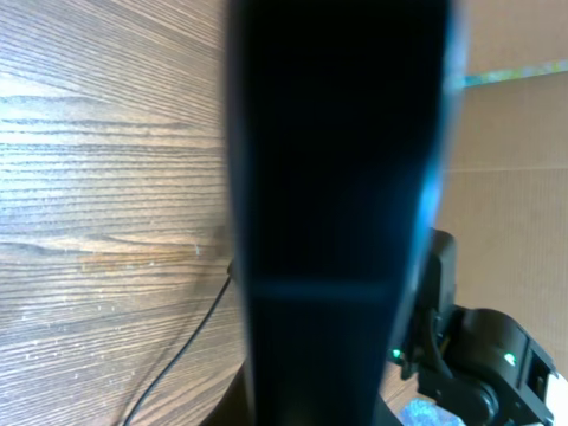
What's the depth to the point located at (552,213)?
I'd estimate 84.0 centimetres.
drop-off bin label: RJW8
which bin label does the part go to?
RJW8
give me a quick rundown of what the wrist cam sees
A dark, blurry object fills the middle of the view, over a wood-grain surface with a thin black cable on it. On the right there's a brown cardboard-like surface and part of a black robot-like mechanism with small green lights.
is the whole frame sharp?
No, the dark object in the middle is out of focus while the wood grain behind it is fairly sharp.
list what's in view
dark blurry object, wood-grain surface, black cable, brown cardboard-like surface, black mechanism
